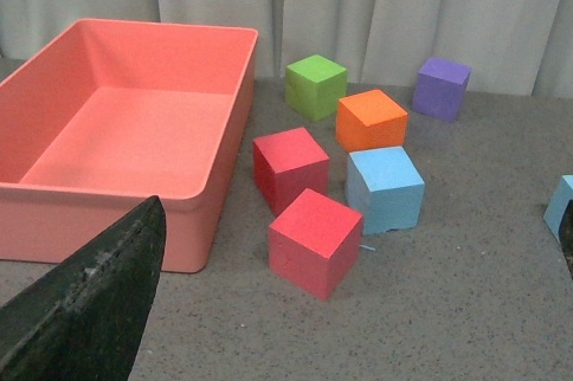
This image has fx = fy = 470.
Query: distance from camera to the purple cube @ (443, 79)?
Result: approximately 630 millimetres
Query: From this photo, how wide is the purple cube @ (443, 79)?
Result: approximately 65 millimetres
